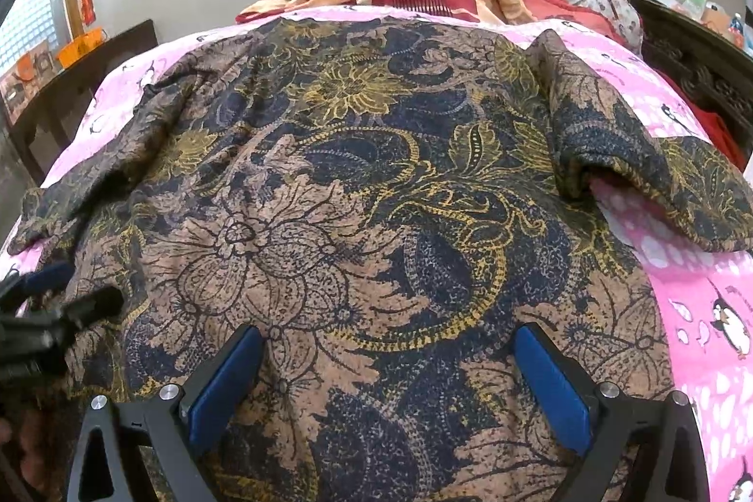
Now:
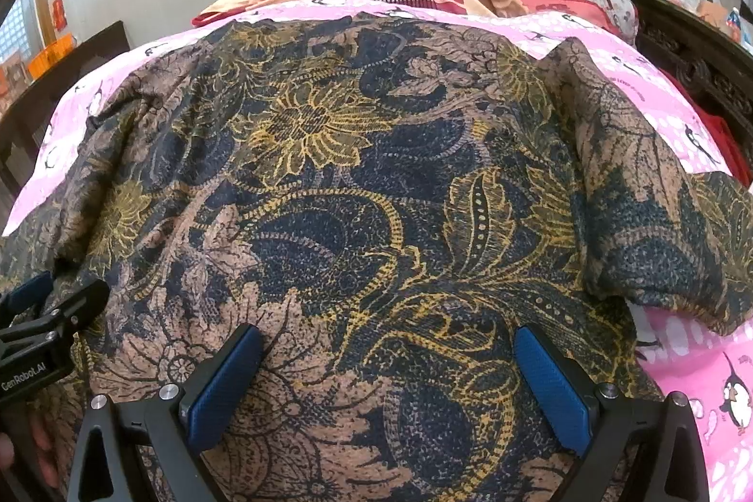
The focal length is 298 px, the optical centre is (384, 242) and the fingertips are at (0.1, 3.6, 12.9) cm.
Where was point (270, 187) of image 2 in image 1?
[320, 126]
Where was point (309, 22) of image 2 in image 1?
[344, 22]
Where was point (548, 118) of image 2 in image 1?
[536, 94]
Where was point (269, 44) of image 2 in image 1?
[314, 36]
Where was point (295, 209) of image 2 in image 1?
[340, 137]
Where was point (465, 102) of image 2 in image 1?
[467, 78]
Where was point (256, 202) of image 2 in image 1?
[309, 134]
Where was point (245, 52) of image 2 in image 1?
[295, 40]
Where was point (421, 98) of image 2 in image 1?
[434, 76]
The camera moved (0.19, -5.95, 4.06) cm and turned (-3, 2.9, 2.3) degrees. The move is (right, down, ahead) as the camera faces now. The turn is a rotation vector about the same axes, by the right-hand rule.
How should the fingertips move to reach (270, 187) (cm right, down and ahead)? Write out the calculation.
In image 1: (320, 126)
Lens distortion: too large to triangulate
Depth by eye ~ 14.2 cm
Right of the camera ~ -5.8 cm
Down from the camera ~ -2.8 cm
From the fingertips = (right, down, depth) - fingertips = (-5.8, -2.8, 14.2) - (0.1, 3.6, 12.9) = (-5.9, -6.4, 1.3) cm
Between the fingers? no
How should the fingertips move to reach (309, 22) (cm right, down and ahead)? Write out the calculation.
In image 1: (344, 22)
Lens distortion: too large to triangulate
Depth by eye ~ 21.2 cm
Right of the camera ~ -7.0 cm
Down from the camera ~ -20.3 cm
From the fingertips = (right, down, depth) - fingertips = (-7.0, -20.3, 21.2) - (0.1, 3.6, 12.9) = (-7.1, -23.9, 8.3) cm
Between the fingers? no
